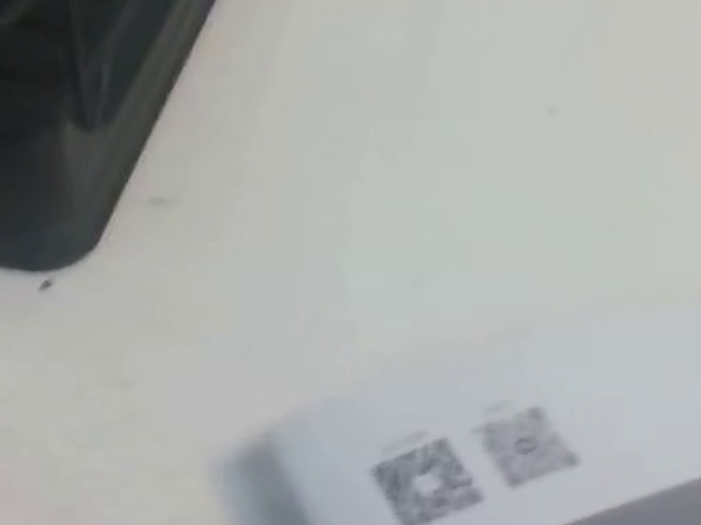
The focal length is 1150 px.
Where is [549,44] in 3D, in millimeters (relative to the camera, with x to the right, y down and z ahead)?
(78, -85, 451)

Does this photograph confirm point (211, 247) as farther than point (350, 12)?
No

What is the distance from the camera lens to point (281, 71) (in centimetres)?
42.7

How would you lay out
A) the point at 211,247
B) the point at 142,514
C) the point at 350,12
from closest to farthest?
the point at 142,514
the point at 211,247
the point at 350,12

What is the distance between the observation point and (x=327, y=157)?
0.387 meters

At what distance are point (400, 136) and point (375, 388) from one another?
12.5cm

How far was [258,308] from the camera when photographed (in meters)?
0.330

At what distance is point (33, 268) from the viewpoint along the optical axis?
0.335 metres

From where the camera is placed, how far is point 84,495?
0.912 feet

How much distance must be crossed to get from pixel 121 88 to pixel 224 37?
0.093m

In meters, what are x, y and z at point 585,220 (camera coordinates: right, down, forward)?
(0.075, -0.013, 0.368)

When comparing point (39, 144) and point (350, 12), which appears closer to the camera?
point (39, 144)

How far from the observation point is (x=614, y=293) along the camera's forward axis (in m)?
0.342

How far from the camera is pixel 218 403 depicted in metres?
0.302

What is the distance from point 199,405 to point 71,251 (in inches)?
2.69

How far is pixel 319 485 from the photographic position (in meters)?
0.274

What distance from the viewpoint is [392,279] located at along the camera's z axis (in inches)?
13.46

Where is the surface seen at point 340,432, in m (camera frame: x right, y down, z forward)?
(-0.002, 0.042, 0.287)

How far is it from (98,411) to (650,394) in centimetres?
14.4

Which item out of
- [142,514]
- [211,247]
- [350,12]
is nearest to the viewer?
[142,514]

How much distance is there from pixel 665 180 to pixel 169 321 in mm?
174

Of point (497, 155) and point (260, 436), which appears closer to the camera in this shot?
point (260, 436)
